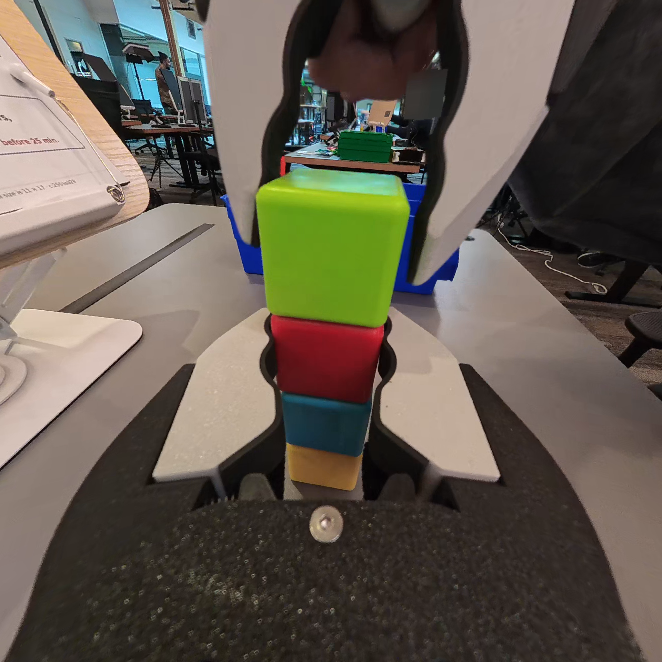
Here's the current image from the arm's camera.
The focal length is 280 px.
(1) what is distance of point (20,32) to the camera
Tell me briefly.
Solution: Somewhere near 19.9cm.
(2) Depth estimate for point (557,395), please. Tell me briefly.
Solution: About 24.4cm.
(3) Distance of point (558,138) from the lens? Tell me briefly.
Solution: 17.6cm, roughly.
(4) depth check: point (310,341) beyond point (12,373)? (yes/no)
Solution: No.
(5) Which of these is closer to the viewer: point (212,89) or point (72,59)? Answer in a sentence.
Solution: Pretty sure it's point (212,89).
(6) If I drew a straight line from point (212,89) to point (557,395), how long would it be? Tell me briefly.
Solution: 31.1cm or so.
